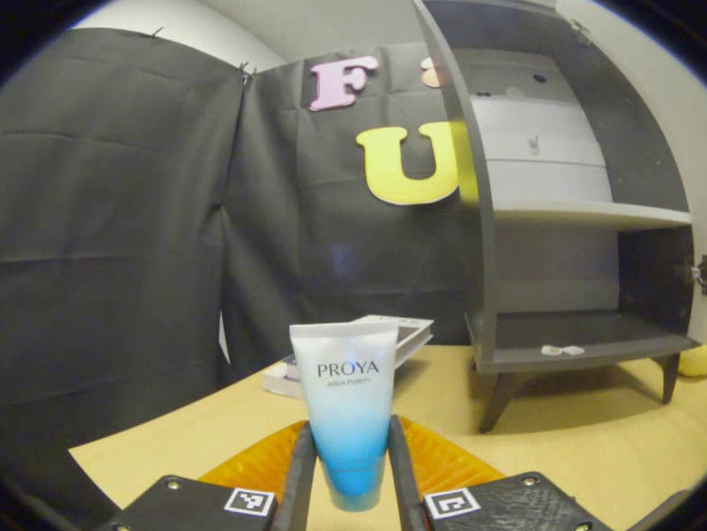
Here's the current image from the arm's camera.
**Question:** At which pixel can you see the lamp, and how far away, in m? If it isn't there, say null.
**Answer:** null

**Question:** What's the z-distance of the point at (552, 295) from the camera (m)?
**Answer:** 0.506 meters

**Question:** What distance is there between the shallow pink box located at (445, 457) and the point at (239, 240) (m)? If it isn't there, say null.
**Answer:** null

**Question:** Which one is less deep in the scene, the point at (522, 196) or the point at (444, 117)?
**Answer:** the point at (522, 196)

